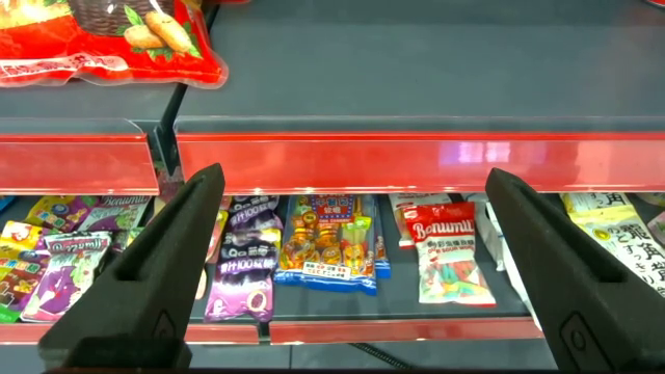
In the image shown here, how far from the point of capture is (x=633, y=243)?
573 mm

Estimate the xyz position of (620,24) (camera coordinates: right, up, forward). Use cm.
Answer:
(24.2, 14.0, 28.2)

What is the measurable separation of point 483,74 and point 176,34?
0.21 metres

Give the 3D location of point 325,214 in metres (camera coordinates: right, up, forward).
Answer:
(-0.011, -0.040, 0.580)

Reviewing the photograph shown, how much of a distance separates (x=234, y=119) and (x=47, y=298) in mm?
535

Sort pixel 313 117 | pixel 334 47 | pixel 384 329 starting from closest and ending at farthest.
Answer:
pixel 313 117, pixel 334 47, pixel 384 329

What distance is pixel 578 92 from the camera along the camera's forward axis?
8.77 inches

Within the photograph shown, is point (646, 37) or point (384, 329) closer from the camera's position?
point (646, 37)

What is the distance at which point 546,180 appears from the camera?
0.22 metres

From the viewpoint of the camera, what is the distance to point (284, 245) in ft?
1.82

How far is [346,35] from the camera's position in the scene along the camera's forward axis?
26.2 centimetres

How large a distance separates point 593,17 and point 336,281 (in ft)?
1.41

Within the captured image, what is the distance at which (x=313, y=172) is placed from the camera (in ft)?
0.69

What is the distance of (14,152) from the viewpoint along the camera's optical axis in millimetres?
200

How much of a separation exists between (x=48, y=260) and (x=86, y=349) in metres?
0.66

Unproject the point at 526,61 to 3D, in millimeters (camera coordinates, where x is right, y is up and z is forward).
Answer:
(141, 94, 244)

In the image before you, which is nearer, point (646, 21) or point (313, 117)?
point (313, 117)

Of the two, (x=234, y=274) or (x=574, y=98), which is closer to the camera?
(x=574, y=98)

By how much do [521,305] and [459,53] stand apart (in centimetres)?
44.0

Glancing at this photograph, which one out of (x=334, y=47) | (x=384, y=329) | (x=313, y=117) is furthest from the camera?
(x=384, y=329)

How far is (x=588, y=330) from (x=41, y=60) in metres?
0.31

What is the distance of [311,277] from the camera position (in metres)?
0.52

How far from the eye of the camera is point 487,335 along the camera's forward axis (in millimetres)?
530
